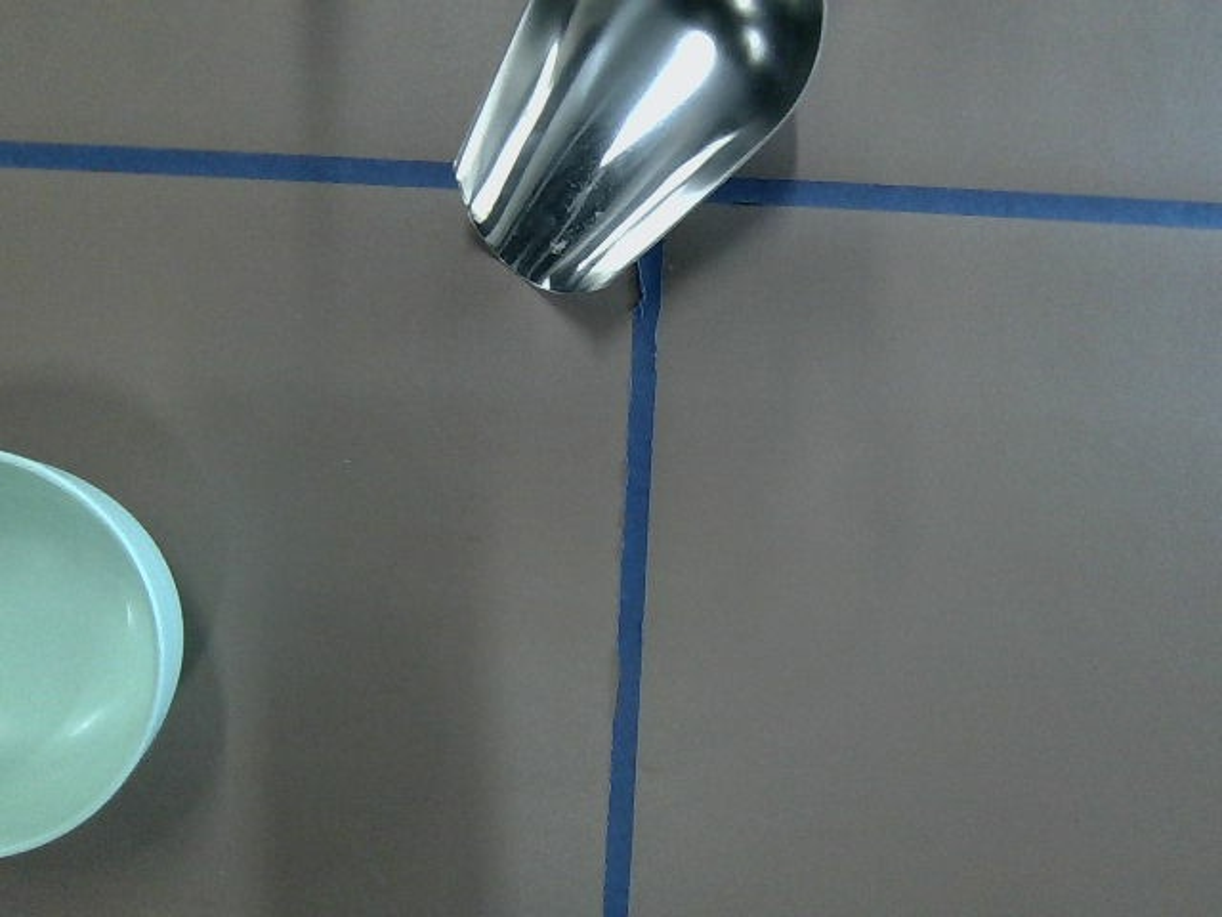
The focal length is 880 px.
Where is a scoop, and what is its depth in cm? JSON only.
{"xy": [625, 106], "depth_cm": 32.1}
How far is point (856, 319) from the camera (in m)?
0.348
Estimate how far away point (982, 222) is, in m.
0.347
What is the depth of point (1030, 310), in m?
0.349
